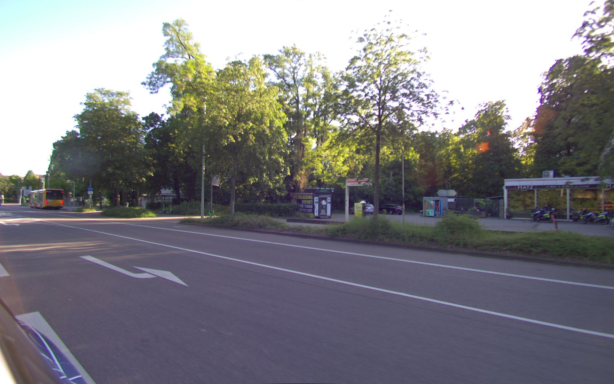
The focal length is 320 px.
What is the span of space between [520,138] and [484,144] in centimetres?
3593

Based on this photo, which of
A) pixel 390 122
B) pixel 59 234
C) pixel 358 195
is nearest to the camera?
pixel 390 122

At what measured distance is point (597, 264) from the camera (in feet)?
27.5

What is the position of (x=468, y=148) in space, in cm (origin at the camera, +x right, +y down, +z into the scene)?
(3455, -845, 6628)

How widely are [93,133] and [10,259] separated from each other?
26.8 m

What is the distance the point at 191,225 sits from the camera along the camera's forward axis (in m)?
21.6

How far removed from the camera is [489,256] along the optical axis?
9953 mm

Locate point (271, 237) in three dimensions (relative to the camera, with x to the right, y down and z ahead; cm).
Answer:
(-144, 209, 1471)

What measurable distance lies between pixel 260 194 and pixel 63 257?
2889 centimetres

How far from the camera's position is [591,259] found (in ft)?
28.4

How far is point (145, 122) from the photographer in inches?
1620

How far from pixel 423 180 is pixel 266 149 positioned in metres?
38.1

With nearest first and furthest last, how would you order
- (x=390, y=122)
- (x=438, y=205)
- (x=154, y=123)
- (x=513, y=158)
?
(x=390, y=122) < (x=438, y=205) < (x=154, y=123) < (x=513, y=158)

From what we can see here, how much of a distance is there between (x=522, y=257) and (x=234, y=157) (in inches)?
579

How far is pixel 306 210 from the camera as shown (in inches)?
1441

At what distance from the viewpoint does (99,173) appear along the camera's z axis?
31.3 meters

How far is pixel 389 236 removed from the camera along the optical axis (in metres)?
12.5

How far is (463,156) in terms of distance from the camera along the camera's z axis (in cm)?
5147

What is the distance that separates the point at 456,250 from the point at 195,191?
34792mm

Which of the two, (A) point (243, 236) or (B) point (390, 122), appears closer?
(B) point (390, 122)

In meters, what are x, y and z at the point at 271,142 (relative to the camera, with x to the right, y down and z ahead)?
(-2.05, -3.21, 21.63)

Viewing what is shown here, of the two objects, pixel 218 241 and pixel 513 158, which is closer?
pixel 218 241

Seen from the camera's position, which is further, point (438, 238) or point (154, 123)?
point (154, 123)
